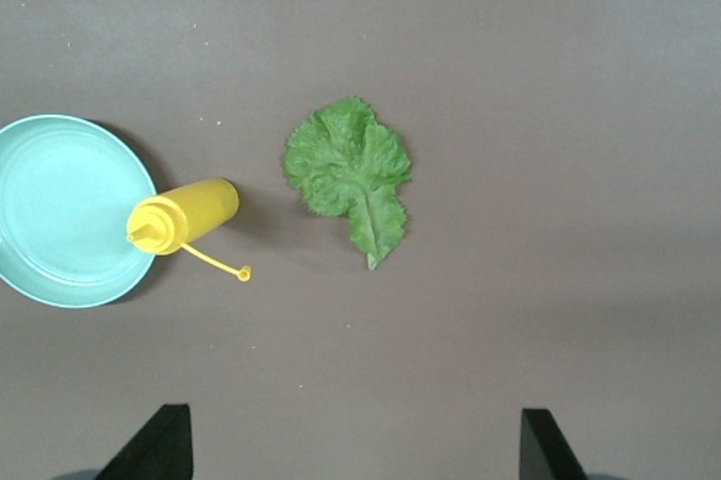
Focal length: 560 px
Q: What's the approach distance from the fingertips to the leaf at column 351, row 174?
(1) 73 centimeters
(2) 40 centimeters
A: (2)
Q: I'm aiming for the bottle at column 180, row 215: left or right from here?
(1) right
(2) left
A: (2)
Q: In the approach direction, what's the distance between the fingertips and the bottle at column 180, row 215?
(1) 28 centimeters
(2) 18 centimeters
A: (1)
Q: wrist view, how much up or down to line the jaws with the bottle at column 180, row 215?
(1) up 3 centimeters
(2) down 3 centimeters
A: (1)
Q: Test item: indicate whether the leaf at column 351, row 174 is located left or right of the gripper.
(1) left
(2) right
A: (1)
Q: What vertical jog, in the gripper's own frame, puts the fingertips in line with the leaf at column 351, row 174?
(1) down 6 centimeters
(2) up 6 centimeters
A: (2)
